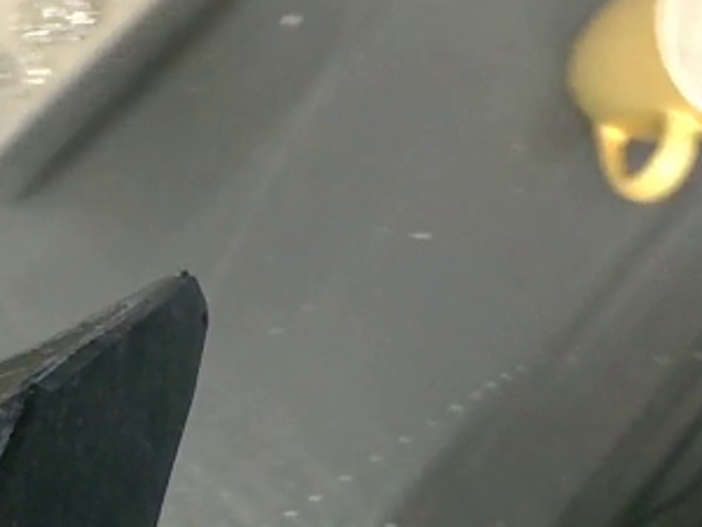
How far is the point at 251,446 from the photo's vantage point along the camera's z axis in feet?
1.34

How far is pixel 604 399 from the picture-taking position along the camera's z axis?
45.1 centimetres

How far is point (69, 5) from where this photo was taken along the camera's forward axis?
31.0 cm

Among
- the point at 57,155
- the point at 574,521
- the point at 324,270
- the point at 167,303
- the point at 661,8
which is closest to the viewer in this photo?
the point at 167,303

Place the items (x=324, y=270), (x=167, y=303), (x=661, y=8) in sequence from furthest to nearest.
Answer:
(x=324, y=270) → (x=661, y=8) → (x=167, y=303)

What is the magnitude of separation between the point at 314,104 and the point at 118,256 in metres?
0.10

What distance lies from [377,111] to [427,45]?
4.0 centimetres

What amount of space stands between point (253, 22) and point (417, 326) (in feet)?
0.51

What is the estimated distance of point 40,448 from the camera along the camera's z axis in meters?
0.10

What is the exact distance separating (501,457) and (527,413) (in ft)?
0.08

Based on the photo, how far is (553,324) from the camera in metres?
0.44

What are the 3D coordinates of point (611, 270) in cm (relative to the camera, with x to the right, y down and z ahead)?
(13.1, 0.4, 45.2)

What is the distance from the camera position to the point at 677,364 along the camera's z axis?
1.516 feet

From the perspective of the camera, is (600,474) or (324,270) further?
(600,474)

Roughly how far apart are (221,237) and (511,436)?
0.538 feet

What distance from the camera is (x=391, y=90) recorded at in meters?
0.42

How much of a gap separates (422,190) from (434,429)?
11.0 cm

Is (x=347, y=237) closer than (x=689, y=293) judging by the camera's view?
Yes

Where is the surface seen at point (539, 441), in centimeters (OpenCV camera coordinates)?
(9.1, 8.5, 44.3)

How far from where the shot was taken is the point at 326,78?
1.361 feet

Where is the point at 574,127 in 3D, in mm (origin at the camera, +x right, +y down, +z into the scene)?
(112, -68, 446)

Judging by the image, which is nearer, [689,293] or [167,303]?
[167,303]

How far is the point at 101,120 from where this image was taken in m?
0.39
